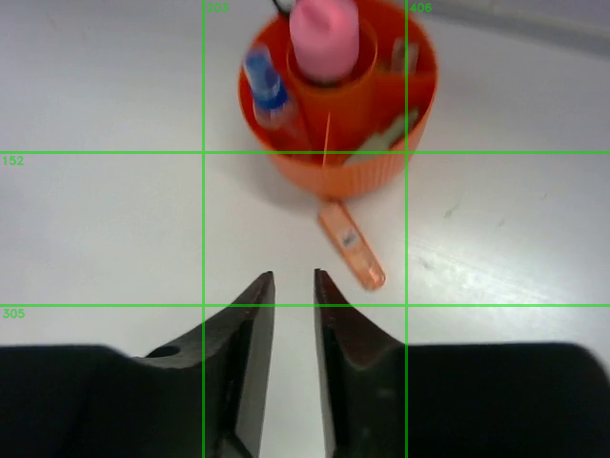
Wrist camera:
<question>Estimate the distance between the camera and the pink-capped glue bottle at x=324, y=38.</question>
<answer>Maybe 8.8 in.</answer>
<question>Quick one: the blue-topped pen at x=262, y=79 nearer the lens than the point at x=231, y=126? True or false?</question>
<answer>True</answer>
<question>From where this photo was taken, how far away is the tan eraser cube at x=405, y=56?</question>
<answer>That's 11.1 in.</answer>
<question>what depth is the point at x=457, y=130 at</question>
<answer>Somewhere near 14.0 in.</answer>
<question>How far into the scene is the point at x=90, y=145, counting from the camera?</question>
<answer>Close to 16.3 in.</answer>
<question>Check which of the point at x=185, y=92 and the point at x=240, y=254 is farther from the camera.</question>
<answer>The point at x=185, y=92 is more distant.</answer>
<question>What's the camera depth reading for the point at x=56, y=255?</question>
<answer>Somewhere near 15.3 in.</answer>
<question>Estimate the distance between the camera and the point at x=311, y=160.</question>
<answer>Approximately 12.3 in.</answer>
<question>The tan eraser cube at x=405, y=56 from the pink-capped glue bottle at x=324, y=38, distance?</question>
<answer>They're about 3.5 in apart.</answer>
